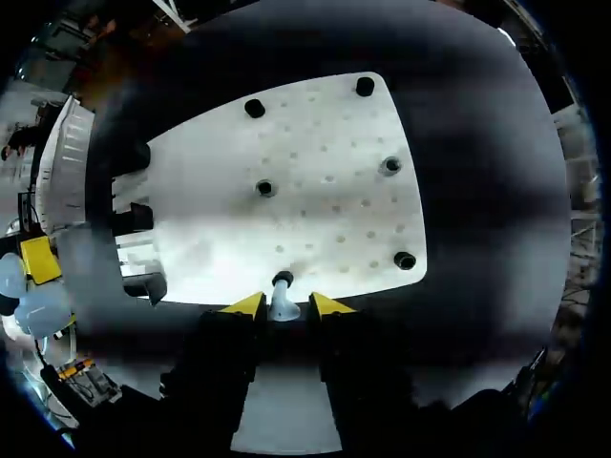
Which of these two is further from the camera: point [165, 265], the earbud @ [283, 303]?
My answer is point [165, 265].
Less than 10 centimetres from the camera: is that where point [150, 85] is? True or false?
False
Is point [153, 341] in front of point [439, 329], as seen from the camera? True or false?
False
